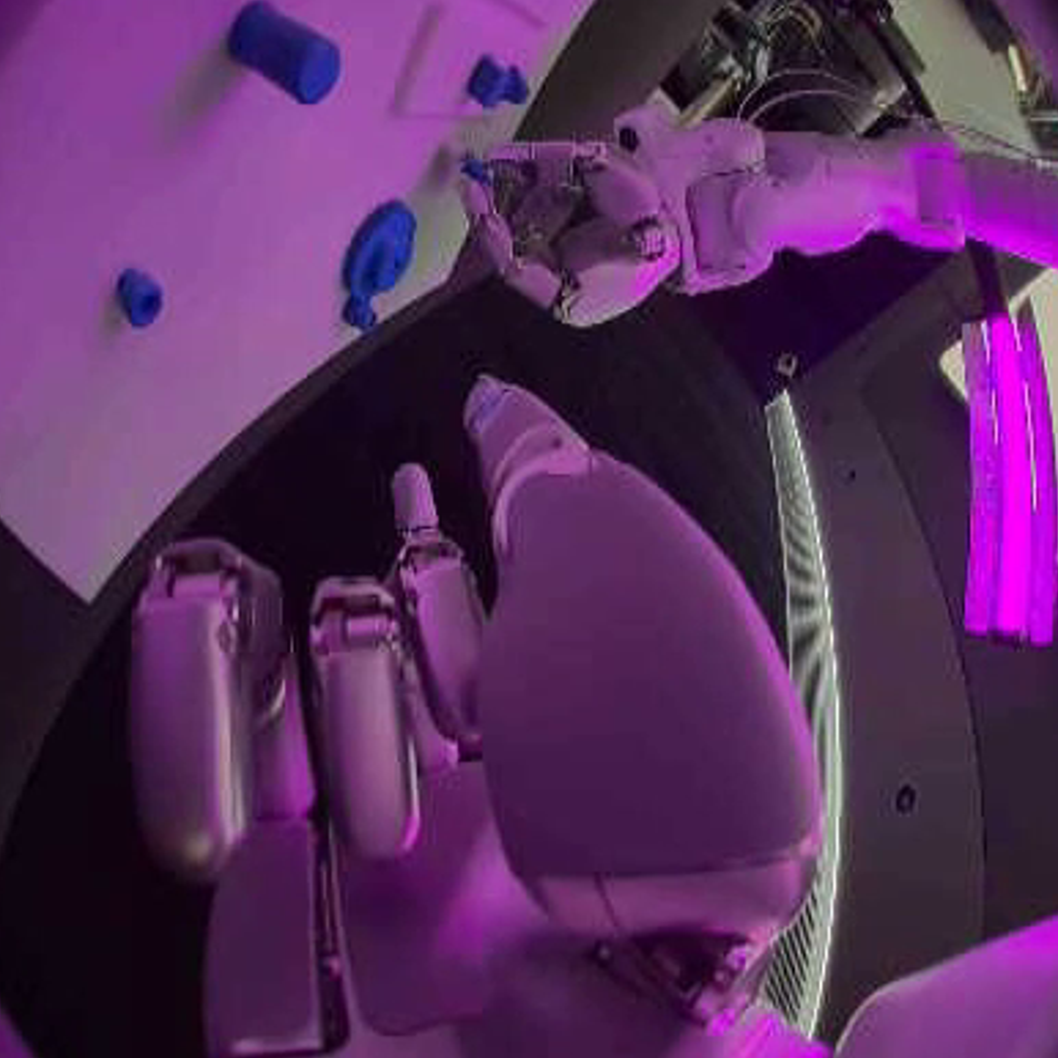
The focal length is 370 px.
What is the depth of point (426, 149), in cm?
17.8
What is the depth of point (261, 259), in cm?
13.5
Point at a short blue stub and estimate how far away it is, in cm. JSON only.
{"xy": [376, 256], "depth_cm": 20.5}
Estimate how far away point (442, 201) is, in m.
0.241
